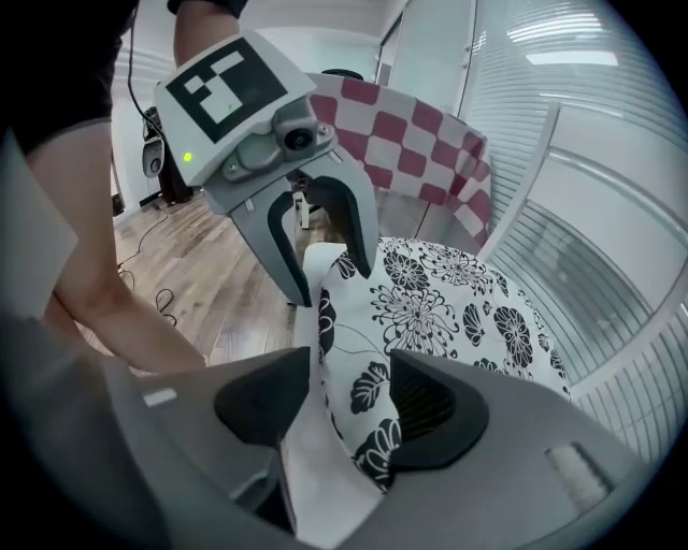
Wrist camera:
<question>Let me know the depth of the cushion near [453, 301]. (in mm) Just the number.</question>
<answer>198</answer>
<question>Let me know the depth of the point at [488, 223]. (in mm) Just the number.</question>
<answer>359</answer>
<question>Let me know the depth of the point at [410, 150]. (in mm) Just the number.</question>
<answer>364</answer>
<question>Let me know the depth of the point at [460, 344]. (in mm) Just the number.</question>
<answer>152</answer>
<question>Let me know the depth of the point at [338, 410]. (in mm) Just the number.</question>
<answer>83</answer>
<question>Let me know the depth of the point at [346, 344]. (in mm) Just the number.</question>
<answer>118</answer>
